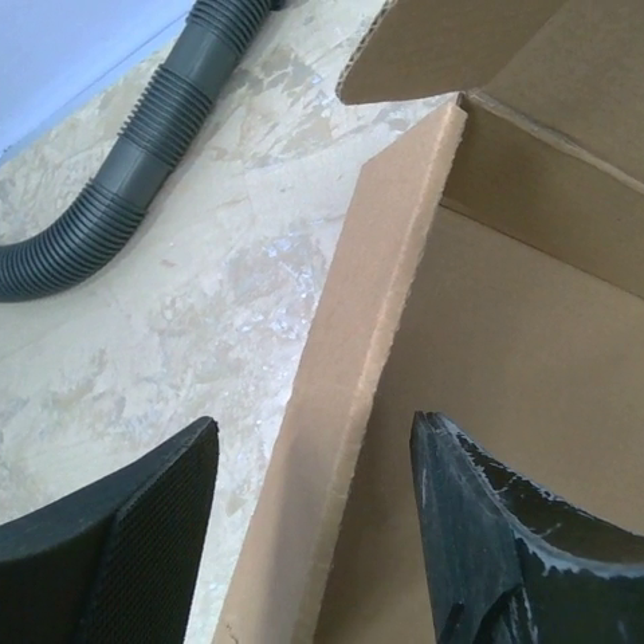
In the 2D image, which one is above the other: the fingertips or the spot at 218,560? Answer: The fingertips.
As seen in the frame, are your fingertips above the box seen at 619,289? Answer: No.
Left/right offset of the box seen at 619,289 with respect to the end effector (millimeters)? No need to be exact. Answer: Right: 117 millimetres.
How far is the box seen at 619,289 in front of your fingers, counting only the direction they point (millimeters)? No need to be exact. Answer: 87 millimetres.
